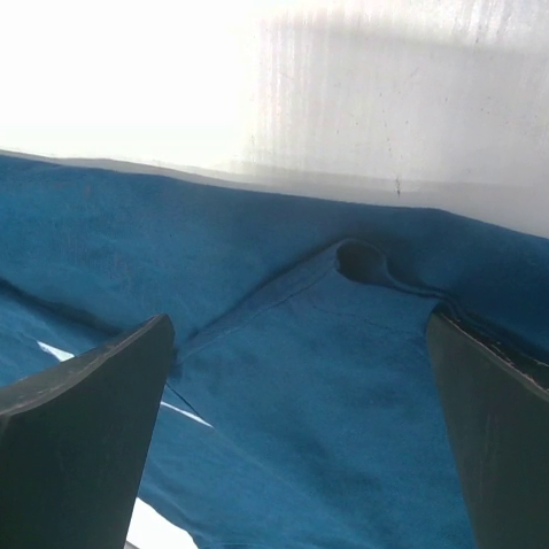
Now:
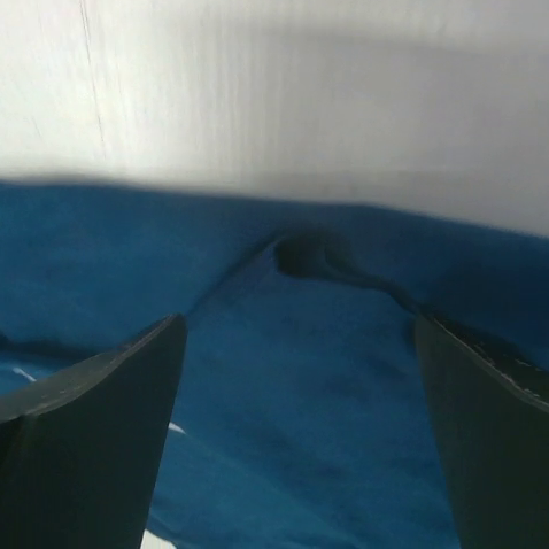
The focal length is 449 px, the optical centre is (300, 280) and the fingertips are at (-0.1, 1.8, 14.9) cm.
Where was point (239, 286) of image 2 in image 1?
[292, 286]
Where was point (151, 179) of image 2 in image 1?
[204, 171]
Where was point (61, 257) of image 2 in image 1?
[100, 243]
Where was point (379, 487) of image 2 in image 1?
[415, 501]
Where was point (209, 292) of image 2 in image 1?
[256, 289]
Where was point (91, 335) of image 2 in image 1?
[124, 322]
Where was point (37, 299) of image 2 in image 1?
[72, 281]
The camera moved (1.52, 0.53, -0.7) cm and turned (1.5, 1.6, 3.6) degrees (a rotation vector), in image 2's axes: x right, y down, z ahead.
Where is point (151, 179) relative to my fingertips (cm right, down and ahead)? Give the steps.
In image 1: (204, 171)
Lens distortion: small
Without the rotation = (204, 171) rotated by (-1.5, -1.6, -3.6) degrees = (185, 189)
Parallax in x = 185 − 151 = 34 px
Pixels from centre = 185 − 300 = -115 px
Depth = (focal length × move right − pixels from centre × move ahead) ÷ parallax = (449 × 1.52 − (-115) × (-0.7)) ÷ 34 = (682.48 − 80.5) ÷ 34 = 601.98 ÷ 34 = 17.7 cm
Right of the camera = (x − centre x) × depth ÷ focal length = (151 − 300) × 17.7 ÷ 449 = -5.9 cm
Down from the camera = (y − centre y) × depth ÷ focal length = (179 − 280) × 17.7 ÷ 449 = -4.0 cm
From the fingertips = (right, down, depth) − fingertips = (-5.9, -4.0, 17.7) − (-0.1, 1.8, 14.9) = (-5.8, -5.8, 2.8) cm
Is that point where the fingertips would close? no
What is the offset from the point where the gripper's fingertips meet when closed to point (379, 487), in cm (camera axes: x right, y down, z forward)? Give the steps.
In image 1: (415, 501)
Lens distortion: small
Without the rotation = (415, 501) rotated by (-1.5, -1.6, -3.6) degrees = (417, 507)
Parallax in x = 417 − 379 = 38 px
Pixels from centre = 417 − 300 = 117 px
Depth = (focal length × move right − pixels from centre × move ahead) ÷ parallax = (449 × 1.52 − 117 × (-0.7)) ÷ 38 = (682.48 − (-81.9)) ÷ 38 = 764.38 ÷ 38 = 20.1 cm
Right of the camera = (x − centre x) × depth ÷ focal length = (379 − 300) × 20.1 ÷ 449 = 3.5 cm
Down from the camera = (y − centre y) × depth ÷ focal length = (487 − 280) × 20.1 ÷ 449 = 9.3 cm
From the fingertips = (right, down, depth) − fingertips = (3.5, 9.3, 20.1) − (-0.1, 1.8, 14.9) = (3.6, 7.5, 5.2) cm
Is that point where the fingertips would close? no
